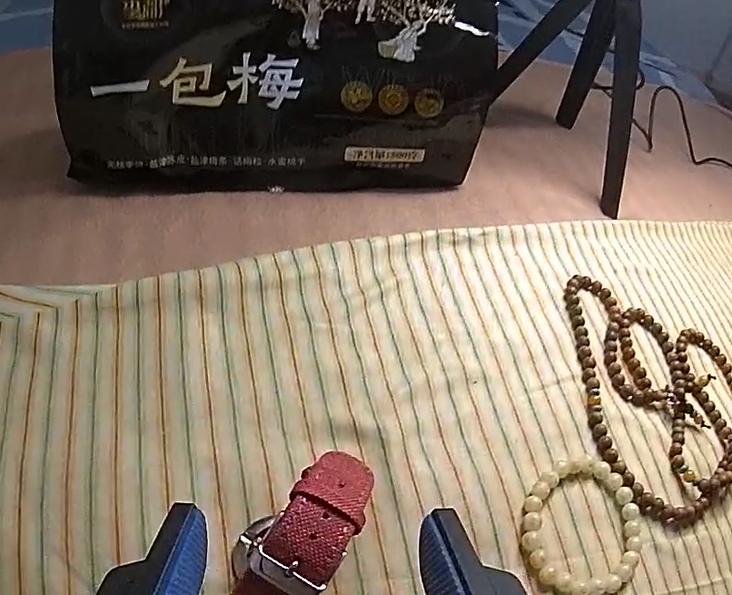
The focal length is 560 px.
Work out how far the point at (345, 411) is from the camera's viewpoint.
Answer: 21.7 centimetres
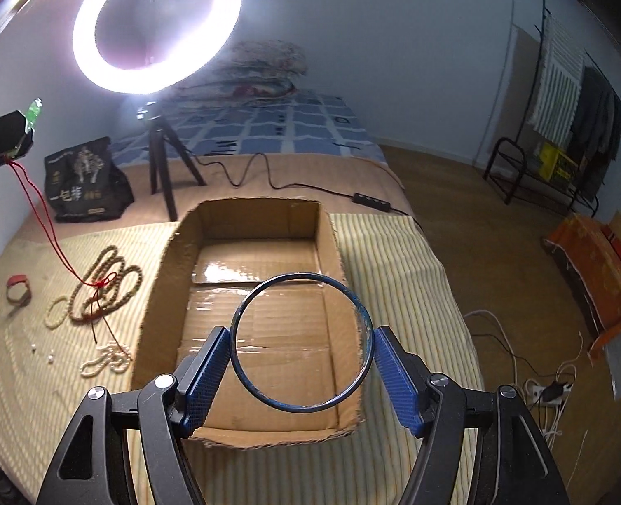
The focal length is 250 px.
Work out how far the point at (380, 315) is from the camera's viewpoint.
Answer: 27.2 centimetres
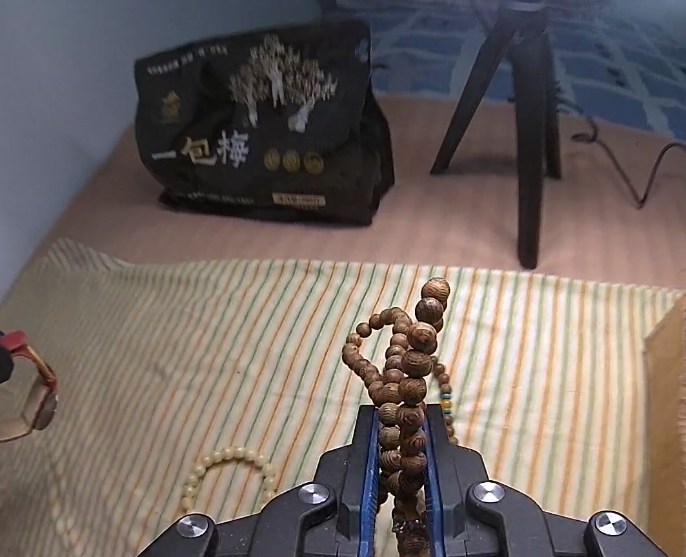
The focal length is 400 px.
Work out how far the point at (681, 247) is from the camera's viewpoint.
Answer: 23.6 centimetres
